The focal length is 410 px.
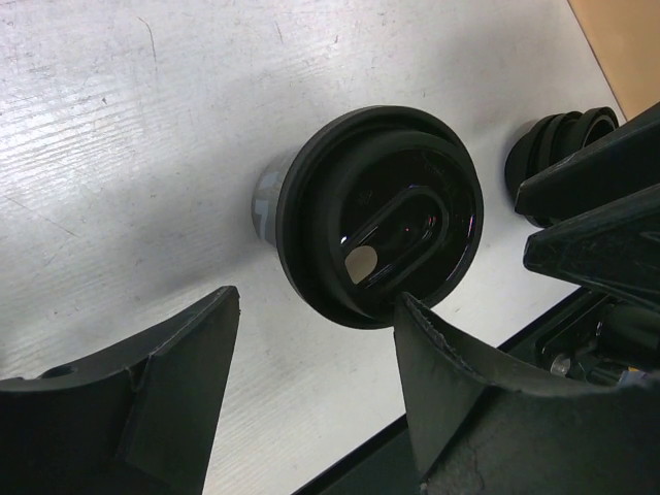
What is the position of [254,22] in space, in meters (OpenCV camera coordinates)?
(-0.040, -0.125, 0.218)

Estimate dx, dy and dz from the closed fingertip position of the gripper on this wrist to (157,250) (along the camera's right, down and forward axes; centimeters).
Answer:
(-8.6, -1.8, 6.5)

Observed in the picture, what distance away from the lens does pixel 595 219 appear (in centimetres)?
13.3

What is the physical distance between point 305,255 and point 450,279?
60 millimetres

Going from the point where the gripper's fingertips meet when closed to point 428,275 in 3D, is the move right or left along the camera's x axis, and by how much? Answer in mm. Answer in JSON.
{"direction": "right", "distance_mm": 44}

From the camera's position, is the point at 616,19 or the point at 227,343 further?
the point at 616,19

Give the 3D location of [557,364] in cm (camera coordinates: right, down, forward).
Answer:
(22.0, 10.8, 38.5)

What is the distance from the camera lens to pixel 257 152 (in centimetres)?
23.0

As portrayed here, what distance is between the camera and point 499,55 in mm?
300

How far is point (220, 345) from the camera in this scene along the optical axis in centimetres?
12.8

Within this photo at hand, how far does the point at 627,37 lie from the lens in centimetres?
32.2

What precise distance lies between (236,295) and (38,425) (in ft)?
0.351

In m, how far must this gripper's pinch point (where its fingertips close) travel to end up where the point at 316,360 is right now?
0.134

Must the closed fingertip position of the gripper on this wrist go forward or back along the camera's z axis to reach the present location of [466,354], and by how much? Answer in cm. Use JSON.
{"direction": "back", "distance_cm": 6.3}

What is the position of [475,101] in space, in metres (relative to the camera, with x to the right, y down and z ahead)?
(0.109, -0.111, 0.297)

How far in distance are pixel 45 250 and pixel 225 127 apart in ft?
0.352

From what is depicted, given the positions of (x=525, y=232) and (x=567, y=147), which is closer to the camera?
(x=567, y=147)

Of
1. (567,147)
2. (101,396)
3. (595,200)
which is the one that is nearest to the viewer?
(101,396)

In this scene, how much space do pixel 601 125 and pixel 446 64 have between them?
124 mm

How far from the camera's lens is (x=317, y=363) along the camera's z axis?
0.892 ft

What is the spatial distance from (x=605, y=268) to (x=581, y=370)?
32.4 centimetres

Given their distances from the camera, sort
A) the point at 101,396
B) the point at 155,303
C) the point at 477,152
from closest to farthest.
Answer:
the point at 101,396 → the point at 155,303 → the point at 477,152

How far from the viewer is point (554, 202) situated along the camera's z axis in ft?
0.600

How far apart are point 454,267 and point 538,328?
0.888ft

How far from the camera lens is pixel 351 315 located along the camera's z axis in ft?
0.488

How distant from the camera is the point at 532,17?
12.16 inches

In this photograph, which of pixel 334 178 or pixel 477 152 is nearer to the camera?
pixel 334 178
